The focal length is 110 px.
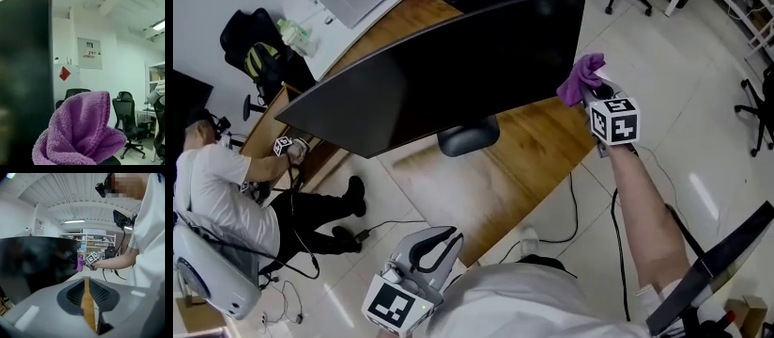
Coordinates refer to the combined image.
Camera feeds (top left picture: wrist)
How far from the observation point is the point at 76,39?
2.053 metres

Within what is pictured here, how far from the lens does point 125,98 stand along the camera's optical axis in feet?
5.643

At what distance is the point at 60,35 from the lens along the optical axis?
219.8 centimetres

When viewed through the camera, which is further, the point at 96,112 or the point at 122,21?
the point at 122,21

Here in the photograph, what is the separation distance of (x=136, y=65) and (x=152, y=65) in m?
0.383

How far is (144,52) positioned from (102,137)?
3288 mm

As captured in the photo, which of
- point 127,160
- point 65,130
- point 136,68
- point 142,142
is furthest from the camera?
point 136,68

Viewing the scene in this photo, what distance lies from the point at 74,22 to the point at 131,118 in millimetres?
1877

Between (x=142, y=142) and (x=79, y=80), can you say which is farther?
(x=142, y=142)

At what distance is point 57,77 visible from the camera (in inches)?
57.90

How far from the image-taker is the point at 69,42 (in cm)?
223.8

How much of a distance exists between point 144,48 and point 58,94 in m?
2.597

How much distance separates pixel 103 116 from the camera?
0.094 meters

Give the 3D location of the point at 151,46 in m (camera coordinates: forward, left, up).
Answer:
(3.019, -1.801, 1.056)

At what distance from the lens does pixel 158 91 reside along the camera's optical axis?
1.059 metres

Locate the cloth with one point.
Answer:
[73, 146]

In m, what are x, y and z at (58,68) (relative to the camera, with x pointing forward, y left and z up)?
(1.499, 0.306, 0.181)

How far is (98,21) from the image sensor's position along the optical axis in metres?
2.287
